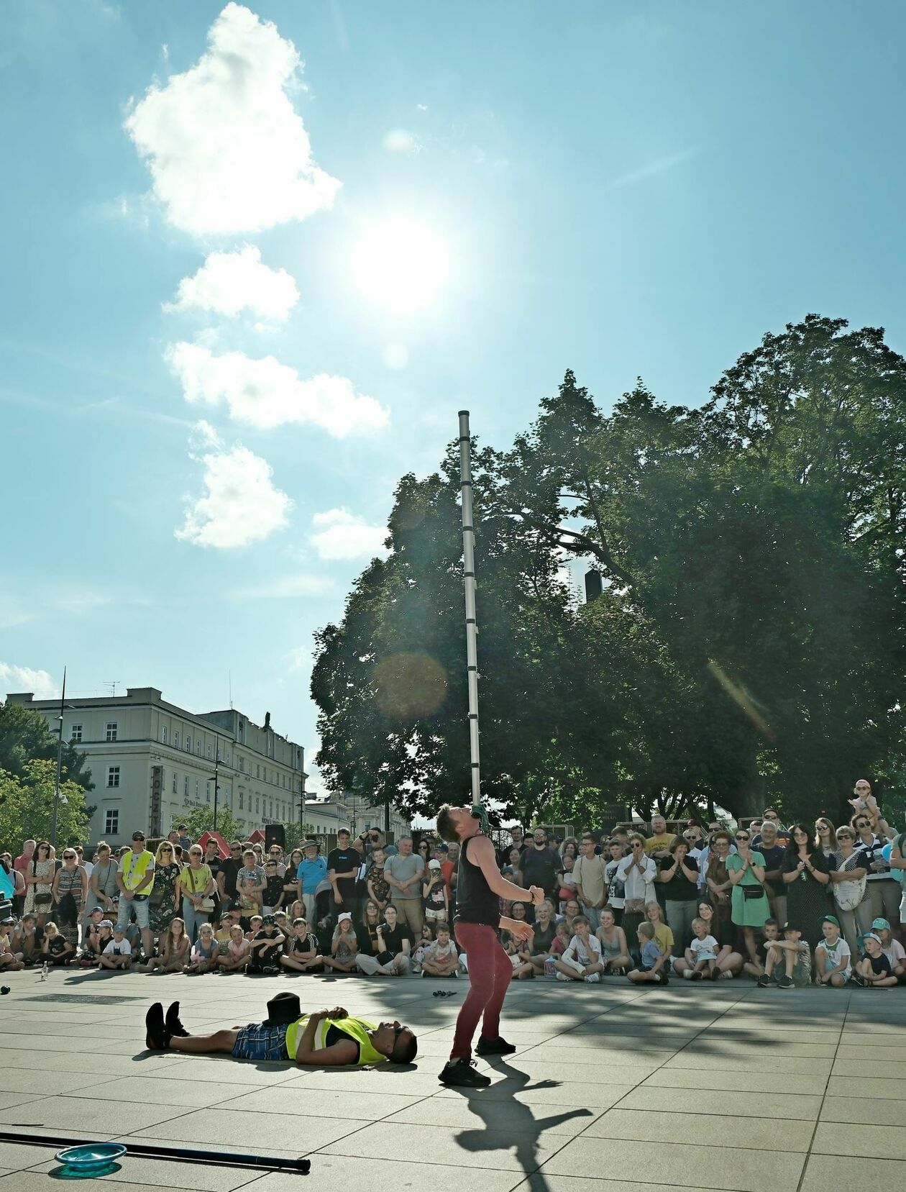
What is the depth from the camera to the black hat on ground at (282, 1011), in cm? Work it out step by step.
Edge pixels: (267, 1008), (300, 1008)
Actual span parallel to the image plane ≈ 24.3 cm
Apparent span = 300 - 267 = 33 px
Focal length ≈ 1110 px
Depth = focal length · actual span / apparent span = 1110 · 24.3 / 33 = 817.4 cm
